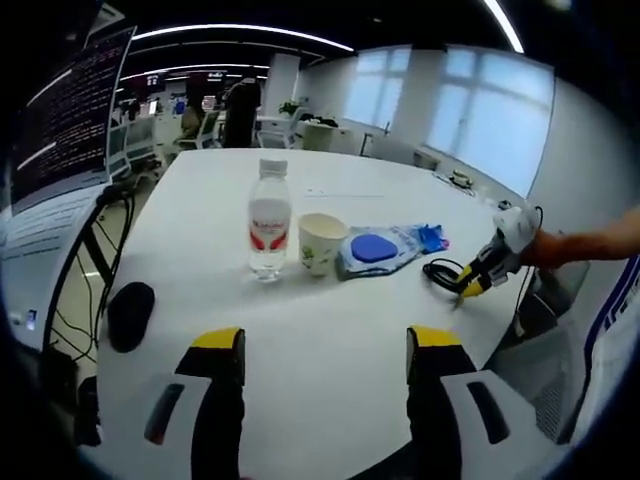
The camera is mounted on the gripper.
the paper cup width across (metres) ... 0.058
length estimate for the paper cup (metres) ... 0.086
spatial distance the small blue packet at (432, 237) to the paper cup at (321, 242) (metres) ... 0.354
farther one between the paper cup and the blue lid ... blue lid
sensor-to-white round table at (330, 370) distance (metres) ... 0.203
